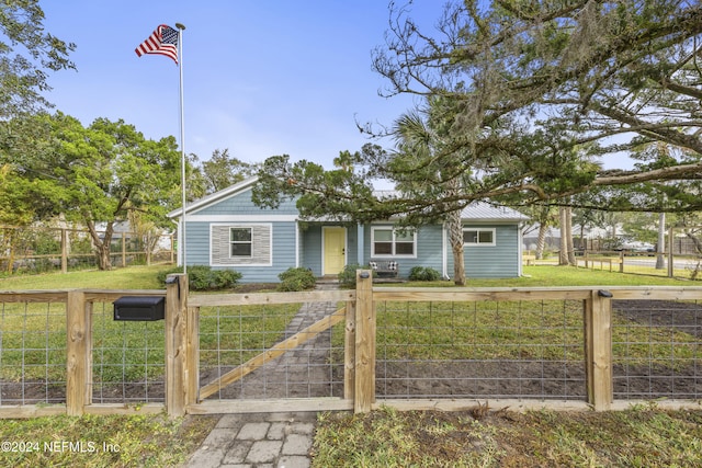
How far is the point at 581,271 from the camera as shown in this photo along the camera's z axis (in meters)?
13.9

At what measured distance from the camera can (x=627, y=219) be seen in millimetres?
29766

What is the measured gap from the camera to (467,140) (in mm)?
3529

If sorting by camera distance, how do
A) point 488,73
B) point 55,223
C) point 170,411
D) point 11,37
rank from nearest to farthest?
point 170,411 → point 488,73 → point 11,37 → point 55,223

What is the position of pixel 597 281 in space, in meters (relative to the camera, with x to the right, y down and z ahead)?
(8.48, 1.62, 10.09)

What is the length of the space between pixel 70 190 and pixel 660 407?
17103mm

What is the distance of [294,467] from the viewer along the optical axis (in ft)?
6.08

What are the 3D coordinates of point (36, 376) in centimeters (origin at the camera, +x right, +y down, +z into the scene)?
(-340, 154, 317)

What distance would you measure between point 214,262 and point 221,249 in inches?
19.7

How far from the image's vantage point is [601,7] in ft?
8.43

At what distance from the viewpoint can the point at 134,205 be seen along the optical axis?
14.9 m

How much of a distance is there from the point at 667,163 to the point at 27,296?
7146mm

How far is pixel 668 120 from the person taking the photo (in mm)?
4578

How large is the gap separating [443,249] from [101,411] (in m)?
10.4

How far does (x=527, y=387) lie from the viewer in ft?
9.53

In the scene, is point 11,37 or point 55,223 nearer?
point 11,37

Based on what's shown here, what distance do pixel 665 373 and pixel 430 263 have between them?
789cm

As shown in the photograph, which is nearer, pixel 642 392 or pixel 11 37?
pixel 642 392

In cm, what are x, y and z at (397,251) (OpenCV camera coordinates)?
(178, 67, 1116)

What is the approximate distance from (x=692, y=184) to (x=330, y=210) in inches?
210

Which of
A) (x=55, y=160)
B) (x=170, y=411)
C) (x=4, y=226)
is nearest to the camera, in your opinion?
(x=170, y=411)

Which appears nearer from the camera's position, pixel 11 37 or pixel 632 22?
pixel 632 22

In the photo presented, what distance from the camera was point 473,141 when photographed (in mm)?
3309
